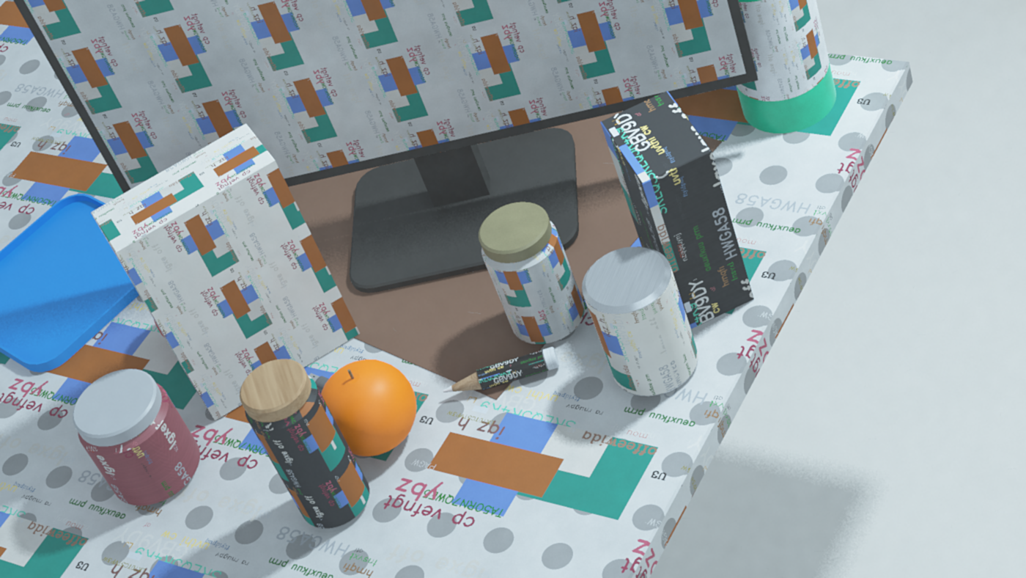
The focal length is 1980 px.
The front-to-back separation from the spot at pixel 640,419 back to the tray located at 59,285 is 0.33 m.
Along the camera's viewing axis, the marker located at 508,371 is 1.69 m out.
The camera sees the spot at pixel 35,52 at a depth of 2.28 m.
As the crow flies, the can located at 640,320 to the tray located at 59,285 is 0.67 m.
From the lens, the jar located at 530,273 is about 1.65 m away.
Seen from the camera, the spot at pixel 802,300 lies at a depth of 2.55 m.
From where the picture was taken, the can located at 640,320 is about 1.58 m away.
